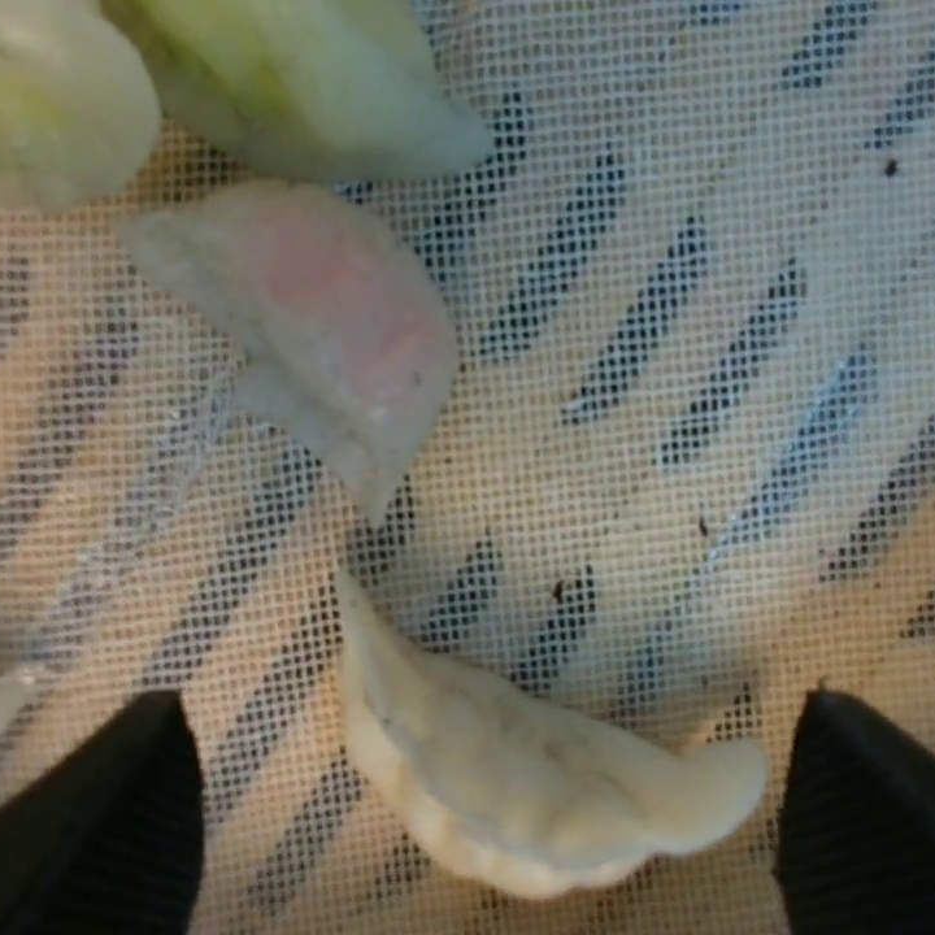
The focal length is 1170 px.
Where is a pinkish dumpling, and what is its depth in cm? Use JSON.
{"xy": [325, 326], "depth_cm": 13.1}
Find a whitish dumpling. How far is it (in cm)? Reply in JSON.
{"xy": [530, 778], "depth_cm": 13.8}
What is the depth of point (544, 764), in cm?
14.0
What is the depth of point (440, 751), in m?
0.136
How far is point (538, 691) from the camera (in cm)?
15.0
